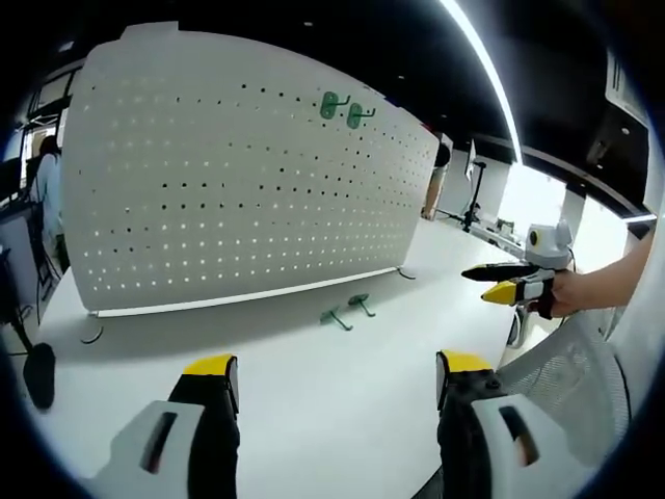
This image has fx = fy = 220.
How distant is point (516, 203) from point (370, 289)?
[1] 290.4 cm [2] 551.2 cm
2
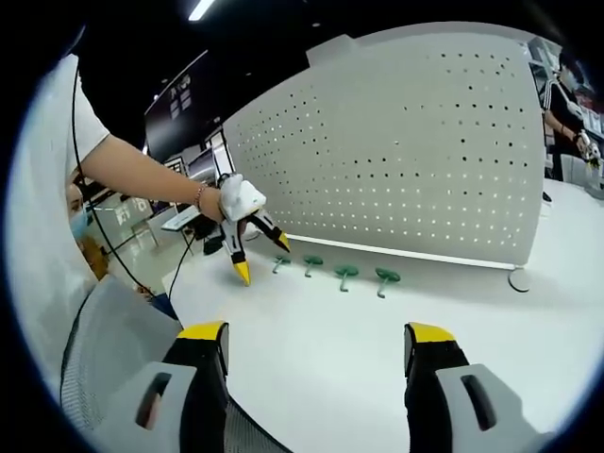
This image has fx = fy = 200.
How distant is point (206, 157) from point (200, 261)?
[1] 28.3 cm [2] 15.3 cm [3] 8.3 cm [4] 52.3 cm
4
